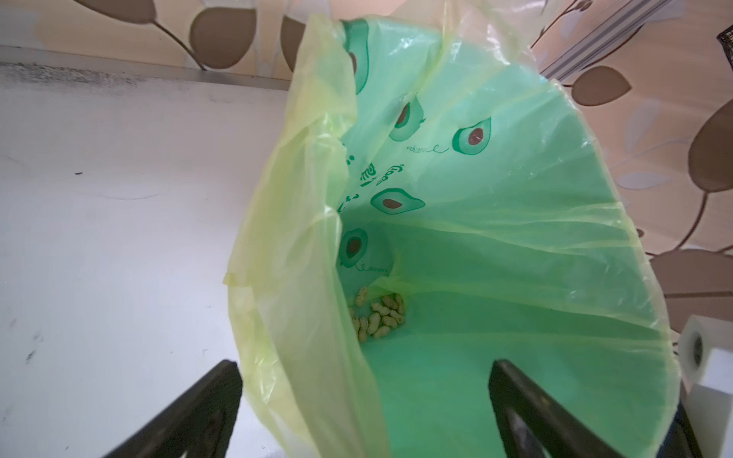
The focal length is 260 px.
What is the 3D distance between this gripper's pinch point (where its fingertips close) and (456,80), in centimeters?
16.1

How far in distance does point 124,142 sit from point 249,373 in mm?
311

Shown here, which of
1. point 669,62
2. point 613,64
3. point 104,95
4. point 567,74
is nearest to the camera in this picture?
point 104,95

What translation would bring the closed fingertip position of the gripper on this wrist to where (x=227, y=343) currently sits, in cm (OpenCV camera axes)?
(-15.0, 6.7, 18.3)

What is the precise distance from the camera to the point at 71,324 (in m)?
0.232

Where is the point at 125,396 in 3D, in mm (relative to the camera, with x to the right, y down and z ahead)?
(-221, 146, 235)

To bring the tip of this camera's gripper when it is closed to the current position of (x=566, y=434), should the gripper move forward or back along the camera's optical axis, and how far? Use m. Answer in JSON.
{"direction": "back", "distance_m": 0.035}

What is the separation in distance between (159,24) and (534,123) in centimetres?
40.5

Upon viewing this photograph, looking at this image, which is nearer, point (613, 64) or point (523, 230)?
point (523, 230)

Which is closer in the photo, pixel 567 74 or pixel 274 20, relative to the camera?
pixel 274 20

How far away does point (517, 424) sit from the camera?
0.080 meters

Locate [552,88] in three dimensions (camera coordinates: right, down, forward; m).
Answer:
(0.131, -0.092, 0.178)

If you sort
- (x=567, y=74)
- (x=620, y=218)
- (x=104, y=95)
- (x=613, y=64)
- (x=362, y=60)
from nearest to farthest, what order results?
(x=362, y=60)
(x=620, y=218)
(x=104, y=95)
(x=613, y=64)
(x=567, y=74)

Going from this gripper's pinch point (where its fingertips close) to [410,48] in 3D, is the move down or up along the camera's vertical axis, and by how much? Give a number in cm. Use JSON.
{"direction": "up", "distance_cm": 13.9}

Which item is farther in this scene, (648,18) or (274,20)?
(648,18)

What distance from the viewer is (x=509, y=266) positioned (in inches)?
9.26

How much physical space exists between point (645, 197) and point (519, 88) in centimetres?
53.6

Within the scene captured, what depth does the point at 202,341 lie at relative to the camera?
0.269 m

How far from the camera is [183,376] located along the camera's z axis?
10.05 inches

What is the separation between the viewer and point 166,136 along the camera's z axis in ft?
0.995

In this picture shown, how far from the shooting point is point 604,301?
0.618 ft

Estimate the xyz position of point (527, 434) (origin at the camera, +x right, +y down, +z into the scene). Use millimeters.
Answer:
(50, 59, 78)

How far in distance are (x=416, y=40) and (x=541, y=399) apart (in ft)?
0.498

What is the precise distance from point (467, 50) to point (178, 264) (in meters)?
0.320

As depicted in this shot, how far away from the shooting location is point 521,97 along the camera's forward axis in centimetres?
18.0

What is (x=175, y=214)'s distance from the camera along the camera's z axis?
0.287 meters

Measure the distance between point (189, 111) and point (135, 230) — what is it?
15.1 centimetres
